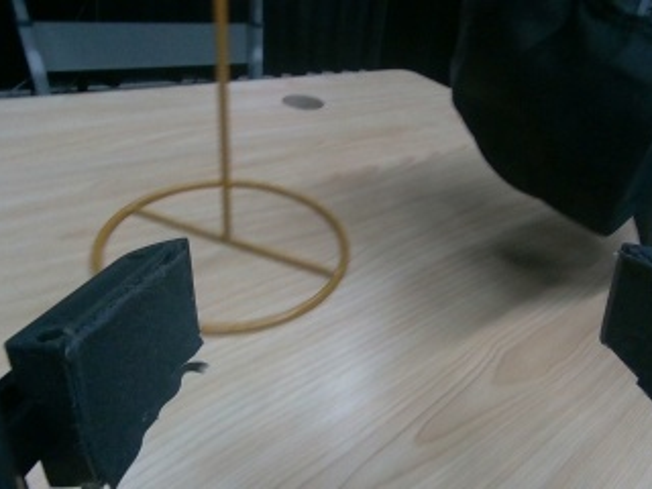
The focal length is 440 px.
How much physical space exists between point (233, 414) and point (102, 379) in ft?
0.472

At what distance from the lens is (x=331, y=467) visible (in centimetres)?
18.1

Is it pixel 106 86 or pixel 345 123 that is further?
pixel 106 86

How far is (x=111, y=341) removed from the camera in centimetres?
6.7

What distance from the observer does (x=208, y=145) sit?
16.09 inches

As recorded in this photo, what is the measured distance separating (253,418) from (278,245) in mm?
127

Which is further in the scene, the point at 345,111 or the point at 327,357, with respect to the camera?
the point at 345,111

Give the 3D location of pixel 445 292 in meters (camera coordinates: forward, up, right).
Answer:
(0.276, -0.030, 0.076)

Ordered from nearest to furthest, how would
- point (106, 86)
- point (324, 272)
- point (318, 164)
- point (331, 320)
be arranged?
point (331, 320)
point (324, 272)
point (318, 164)
point (106, 86)

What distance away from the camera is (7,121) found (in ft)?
1.335

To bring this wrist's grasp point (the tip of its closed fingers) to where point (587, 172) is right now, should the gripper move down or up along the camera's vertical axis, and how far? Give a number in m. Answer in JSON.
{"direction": "up", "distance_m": 0.046}

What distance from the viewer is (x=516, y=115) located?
0.240 metres

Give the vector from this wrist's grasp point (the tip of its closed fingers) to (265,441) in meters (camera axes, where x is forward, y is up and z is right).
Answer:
(0.077, -0.077, -0.044)

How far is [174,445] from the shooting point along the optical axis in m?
0.185

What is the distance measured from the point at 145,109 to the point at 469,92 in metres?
0.340

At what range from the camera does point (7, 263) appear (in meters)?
0.264

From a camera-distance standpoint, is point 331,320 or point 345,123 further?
point 345,123

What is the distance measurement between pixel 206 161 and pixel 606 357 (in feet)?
1.072

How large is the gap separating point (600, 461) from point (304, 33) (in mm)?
2474

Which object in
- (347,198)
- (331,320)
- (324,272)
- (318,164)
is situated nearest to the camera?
(331,320)

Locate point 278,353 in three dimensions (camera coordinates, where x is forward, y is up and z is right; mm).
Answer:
(227, -56, -24)

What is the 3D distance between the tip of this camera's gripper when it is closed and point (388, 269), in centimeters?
18.0

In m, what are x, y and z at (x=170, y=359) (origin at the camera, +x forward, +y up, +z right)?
(0.083, -0.021, -0.028)

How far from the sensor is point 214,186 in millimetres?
351

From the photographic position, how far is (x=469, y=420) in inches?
8.00

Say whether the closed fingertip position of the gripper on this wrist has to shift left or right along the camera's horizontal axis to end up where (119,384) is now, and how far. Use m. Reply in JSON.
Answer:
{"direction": "left", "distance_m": 0.050}

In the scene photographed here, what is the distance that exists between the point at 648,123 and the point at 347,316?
7.13 inches
